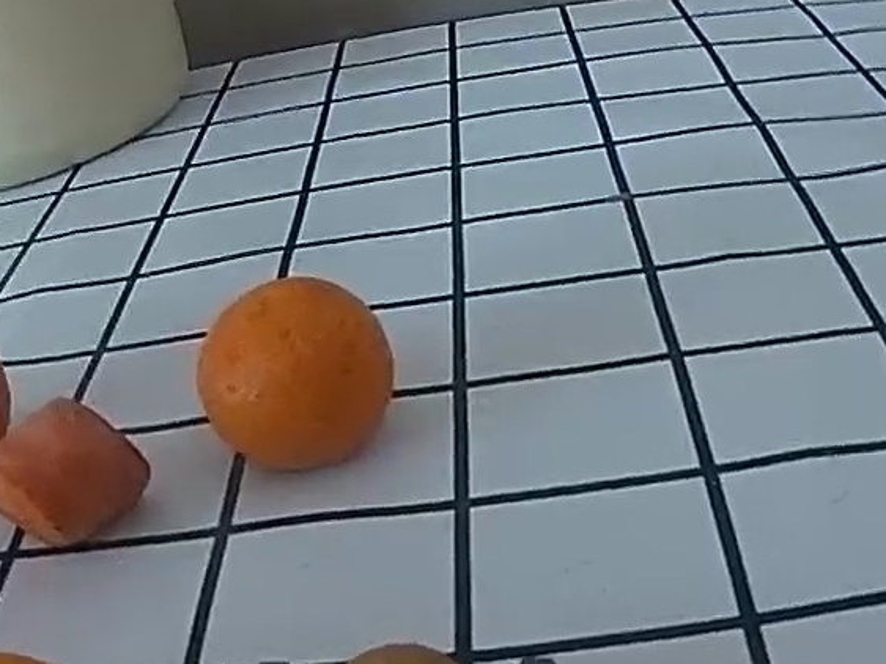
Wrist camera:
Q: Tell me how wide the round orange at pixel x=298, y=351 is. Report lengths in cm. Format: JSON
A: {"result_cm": 3.9}
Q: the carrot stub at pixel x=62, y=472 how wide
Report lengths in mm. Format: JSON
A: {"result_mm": 28}
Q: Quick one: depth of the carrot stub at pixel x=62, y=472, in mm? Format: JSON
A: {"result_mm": 218}
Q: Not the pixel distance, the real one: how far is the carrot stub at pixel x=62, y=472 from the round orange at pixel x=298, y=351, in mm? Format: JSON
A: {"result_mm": 51}
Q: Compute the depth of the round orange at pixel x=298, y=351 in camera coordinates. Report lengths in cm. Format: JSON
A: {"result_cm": 22.4}
